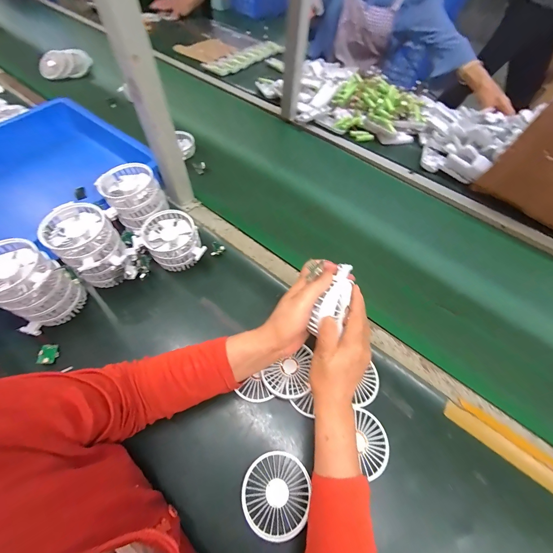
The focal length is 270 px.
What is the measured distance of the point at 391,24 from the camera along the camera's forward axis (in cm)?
97.2

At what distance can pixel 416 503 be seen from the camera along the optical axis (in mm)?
363

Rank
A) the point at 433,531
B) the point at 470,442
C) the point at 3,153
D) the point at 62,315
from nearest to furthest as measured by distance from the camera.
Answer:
the point at 433,531
the point at 470,442
the point at 62,315
the point at 3,153

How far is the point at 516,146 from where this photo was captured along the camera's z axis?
0.557 metres

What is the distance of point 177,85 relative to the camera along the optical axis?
3.001 ft

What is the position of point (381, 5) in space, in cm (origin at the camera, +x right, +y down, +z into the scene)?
(36.3, -93.4, 93.5)

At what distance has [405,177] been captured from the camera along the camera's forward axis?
27.72 inches

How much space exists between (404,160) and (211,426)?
30.19 inches

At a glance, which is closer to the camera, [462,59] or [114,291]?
[114,291]

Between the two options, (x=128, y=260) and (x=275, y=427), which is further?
(x=128, y=260)

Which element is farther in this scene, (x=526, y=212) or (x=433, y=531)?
(x=526, y=212)

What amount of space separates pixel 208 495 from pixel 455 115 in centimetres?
107.7

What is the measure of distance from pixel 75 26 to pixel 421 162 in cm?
164.4

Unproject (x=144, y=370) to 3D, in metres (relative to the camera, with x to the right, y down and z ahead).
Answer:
(-0.166, 0.119, 0.342)

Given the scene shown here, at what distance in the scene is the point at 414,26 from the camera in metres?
0.901

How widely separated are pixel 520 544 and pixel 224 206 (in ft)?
2.388

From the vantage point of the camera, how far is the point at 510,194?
619 mm

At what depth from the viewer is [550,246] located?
60.1cm

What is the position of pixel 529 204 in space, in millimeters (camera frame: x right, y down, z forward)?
(568, -162, 609)

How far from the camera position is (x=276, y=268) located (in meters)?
0.537

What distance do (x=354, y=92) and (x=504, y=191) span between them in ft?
1.558

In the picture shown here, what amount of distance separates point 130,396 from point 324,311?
25.1 cm

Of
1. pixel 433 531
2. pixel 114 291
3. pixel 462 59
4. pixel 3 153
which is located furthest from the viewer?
pixel 462 59
